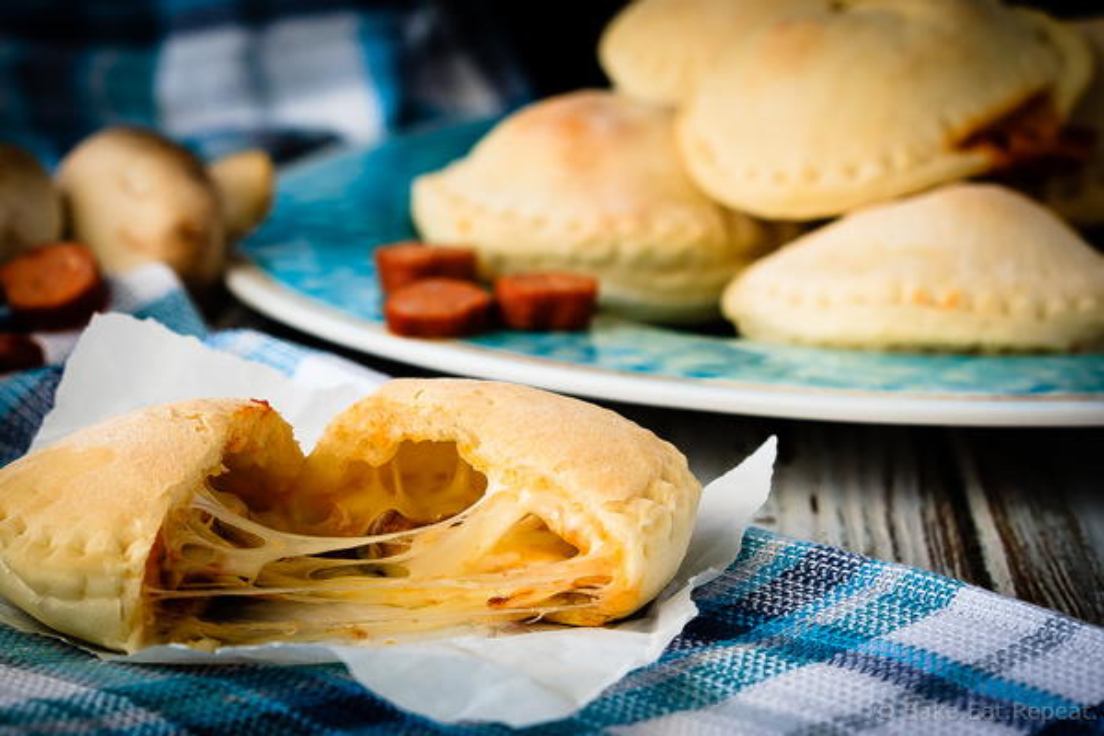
point (149, 172) camera distance - 597 millimeters
camera range to the pepperoni piece at (438, 308) - 530 millimeters
the mushroom at (161, 201) distance from lens - 590 millimeters
